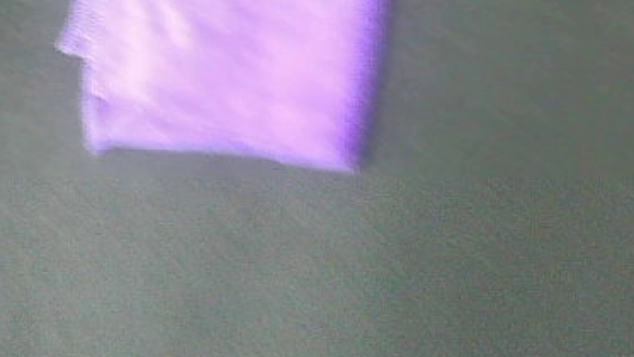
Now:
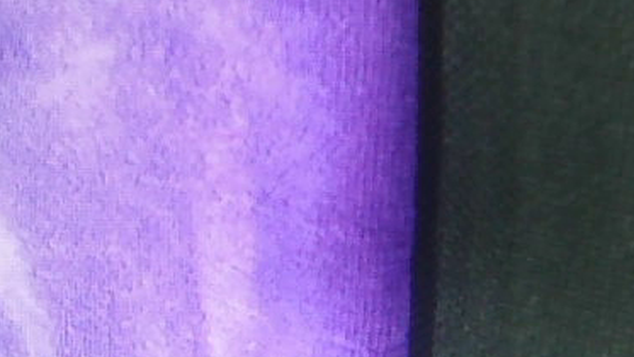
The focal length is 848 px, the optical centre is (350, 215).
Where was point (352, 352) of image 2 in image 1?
out of view
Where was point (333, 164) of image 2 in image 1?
out of view
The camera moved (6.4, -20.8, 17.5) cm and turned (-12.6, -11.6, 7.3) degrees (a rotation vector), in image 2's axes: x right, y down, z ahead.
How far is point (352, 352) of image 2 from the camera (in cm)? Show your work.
In image 1: out of view, so can't triangulate
Depth by eye: about 14.5 cm
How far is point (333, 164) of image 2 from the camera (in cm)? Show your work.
In image 1: out of view, so can't triangulate
Depth by eye: about 13.7 cm
